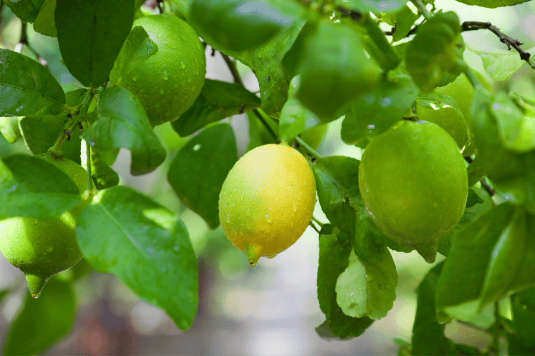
how wide is the citrus fruit seen at (414, 184), more than 8 centimeters? Reply YES or NO. NO
Is the green leaf seen at (141, 250) more than 2 centimeters in width? Reply YES or NO. YES
Which of the green leaf seen at (141, 250) and the yellow lemon seen at (267, 201) is at the greater distance from the camera? Use a full sentence. Of the two, the green leaf seen at (141, 250) and the yellow lemon seen at (267, 201), the farther is the yellow lemon.
